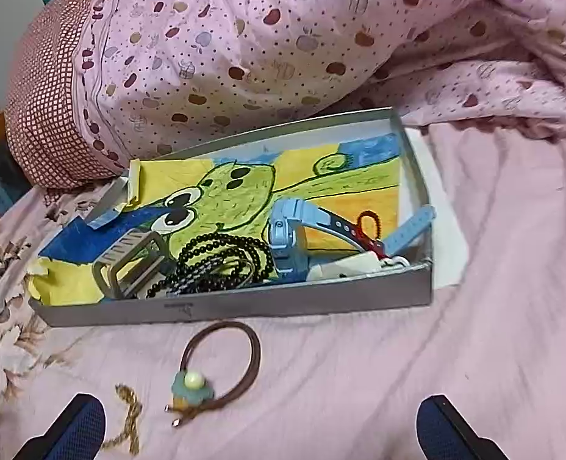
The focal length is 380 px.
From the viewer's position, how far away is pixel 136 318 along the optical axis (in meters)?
0.263

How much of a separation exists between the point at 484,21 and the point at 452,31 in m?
0.041

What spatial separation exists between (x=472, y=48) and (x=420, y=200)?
235 millimetres

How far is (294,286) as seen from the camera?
21.1 centimetres

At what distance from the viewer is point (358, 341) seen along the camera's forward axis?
7.92 inches

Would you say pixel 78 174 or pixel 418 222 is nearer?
pixel 418 222

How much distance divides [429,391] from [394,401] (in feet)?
0.059

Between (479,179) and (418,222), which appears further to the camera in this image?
(479,179)

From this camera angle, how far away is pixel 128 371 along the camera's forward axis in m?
0.231

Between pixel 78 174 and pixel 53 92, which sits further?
pixel 78 174

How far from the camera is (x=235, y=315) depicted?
239mm

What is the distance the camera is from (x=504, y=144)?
0.309m

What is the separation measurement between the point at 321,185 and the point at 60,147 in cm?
41.0

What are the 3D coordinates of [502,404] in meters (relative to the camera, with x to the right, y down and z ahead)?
(0.104, 0.075, 0.138)

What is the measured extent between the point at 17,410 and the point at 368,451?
27.2 cm

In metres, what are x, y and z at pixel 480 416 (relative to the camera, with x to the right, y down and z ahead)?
(0.092, 0.080, 0.138)

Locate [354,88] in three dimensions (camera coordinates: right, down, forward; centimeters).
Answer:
(7.7, -15.6, 38.4)

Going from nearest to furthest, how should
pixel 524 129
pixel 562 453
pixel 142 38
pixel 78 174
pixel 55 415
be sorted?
pixel 562 453, pixel 55 415, pixel 524 129, pixel 142 38, pixel 78 174

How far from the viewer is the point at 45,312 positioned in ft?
0.945

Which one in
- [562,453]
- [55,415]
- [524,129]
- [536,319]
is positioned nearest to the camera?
[562,453]

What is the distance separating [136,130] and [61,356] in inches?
11.44

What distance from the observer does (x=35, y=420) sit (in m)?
0.212

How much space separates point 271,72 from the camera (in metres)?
0.368
